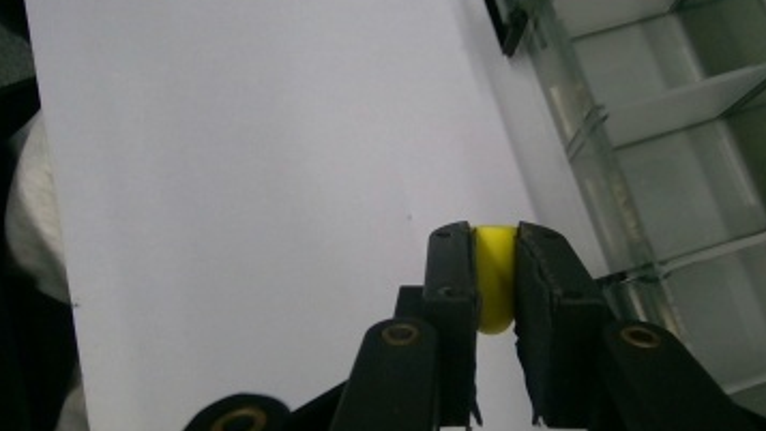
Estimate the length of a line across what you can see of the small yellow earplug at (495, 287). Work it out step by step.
Physical size ≈ 2.1 cm
Endpoints: (495, 226), (495, 333)
Size in pixels = 333 − 226 = 107 px
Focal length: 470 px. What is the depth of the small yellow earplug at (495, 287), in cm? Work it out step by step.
Distance from the camera = focal length × physical size / size in pixels = 470 × 2.1 / 107 = 9.2 cm
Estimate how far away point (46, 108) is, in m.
0.192
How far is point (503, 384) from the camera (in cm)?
16.4
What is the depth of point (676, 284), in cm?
16.8
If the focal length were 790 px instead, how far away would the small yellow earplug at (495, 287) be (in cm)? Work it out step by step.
Distance from the camera = focal length × physical size / size in pixels = 790 × 2.1 / 107 = 15.5 cm
